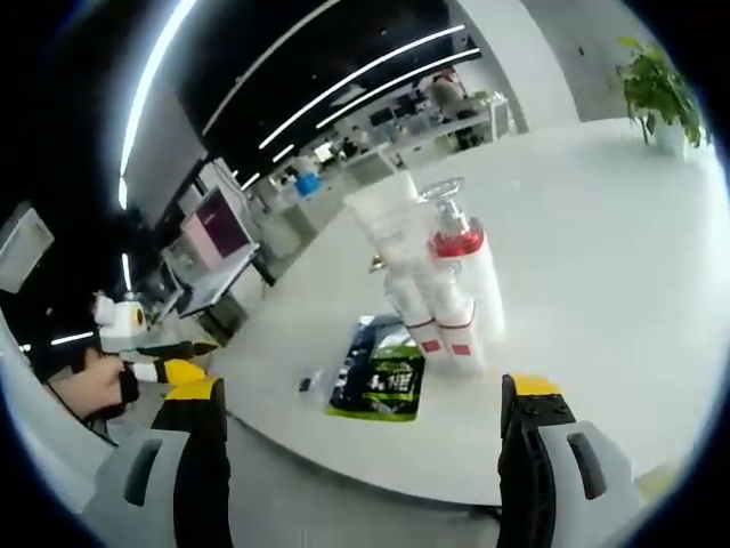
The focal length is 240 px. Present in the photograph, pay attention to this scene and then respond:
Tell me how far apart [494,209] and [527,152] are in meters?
0.413

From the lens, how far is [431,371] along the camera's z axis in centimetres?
23.5

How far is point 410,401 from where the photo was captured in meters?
0.216

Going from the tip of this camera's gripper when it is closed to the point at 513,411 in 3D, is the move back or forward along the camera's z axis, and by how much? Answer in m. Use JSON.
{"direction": "back", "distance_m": 0.066}

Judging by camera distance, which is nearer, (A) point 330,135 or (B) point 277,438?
(B) point 277,438

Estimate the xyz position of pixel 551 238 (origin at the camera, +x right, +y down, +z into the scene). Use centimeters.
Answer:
(28.0, -5.4, 27.4)

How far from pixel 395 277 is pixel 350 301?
10.06 inches

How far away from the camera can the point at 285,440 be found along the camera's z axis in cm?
24.5

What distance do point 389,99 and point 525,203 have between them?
4616 millimetres

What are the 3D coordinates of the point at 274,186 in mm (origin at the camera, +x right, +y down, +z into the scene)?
(-1798, -1809, 4511)

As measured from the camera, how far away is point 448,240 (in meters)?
0.172

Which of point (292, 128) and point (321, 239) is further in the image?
point (292, 128)

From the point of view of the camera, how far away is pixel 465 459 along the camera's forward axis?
141mm

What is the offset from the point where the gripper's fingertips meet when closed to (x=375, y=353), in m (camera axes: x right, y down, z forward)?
(0.006, 0.044, 0.167)

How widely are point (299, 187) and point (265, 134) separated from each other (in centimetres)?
197.3

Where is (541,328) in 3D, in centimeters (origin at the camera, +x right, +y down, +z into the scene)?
(18.4, 5.5, 19.4)

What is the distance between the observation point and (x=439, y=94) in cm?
302.1

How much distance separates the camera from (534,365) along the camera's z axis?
17.0 centimetres

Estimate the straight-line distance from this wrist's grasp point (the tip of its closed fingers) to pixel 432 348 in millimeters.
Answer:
92

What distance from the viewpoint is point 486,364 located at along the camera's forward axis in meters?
0.204

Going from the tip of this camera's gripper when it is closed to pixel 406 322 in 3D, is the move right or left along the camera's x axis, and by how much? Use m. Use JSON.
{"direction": "right", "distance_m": 0.025}

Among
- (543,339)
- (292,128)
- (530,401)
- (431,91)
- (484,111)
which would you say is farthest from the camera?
(292,128)

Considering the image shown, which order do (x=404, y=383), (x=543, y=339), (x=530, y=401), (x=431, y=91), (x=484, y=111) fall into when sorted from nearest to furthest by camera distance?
1. (x=530, y=401)
2. (x=543, y=339)
3. (x=404, y=383)
4. (x=484, y=111)
5. (x=431, y=91)

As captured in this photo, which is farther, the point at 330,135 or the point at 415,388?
the point at 330,135

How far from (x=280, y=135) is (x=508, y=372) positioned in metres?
5.005

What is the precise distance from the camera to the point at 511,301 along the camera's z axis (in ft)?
0.798

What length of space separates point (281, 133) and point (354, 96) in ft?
5.168
